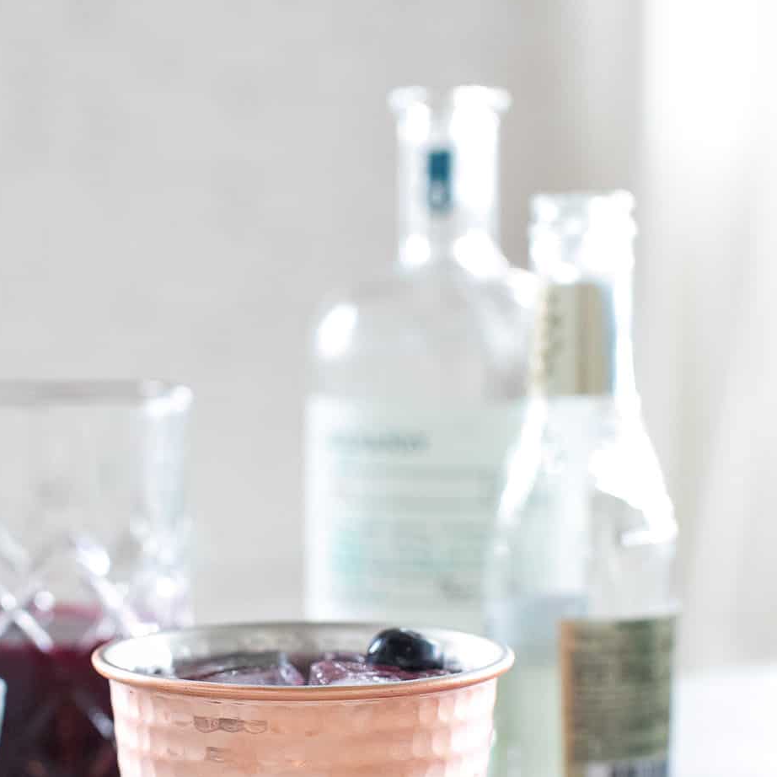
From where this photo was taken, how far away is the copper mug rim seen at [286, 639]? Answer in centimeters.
around 65.8 centimeters
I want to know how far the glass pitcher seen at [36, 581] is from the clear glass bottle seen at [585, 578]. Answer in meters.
around 0.149 meters
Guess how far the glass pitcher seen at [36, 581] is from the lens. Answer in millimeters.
around 756 millimeters
